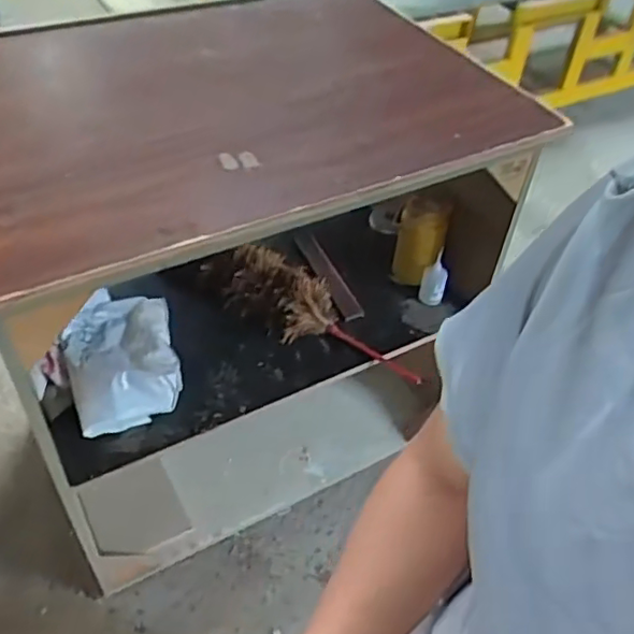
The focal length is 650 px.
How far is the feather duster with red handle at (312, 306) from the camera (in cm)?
132.2
